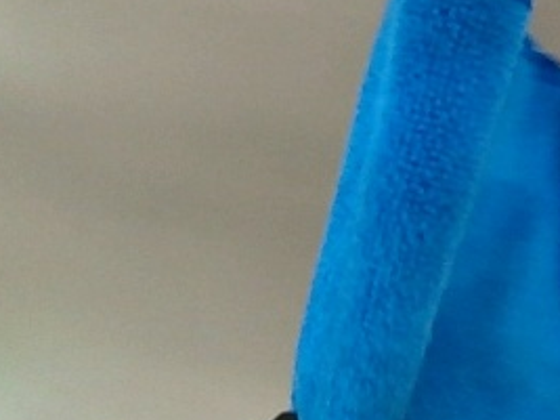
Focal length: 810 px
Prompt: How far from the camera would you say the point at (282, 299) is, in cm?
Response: 46.8 centimeters.

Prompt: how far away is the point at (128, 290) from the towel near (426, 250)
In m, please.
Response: 0.424 meters.

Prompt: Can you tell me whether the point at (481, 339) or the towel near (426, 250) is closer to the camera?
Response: The towel near (426, 250).

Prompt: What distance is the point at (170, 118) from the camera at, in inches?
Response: 18.4 inches.

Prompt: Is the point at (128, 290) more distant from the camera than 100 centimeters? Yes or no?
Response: No.

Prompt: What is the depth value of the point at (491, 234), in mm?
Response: 162 millimeters.

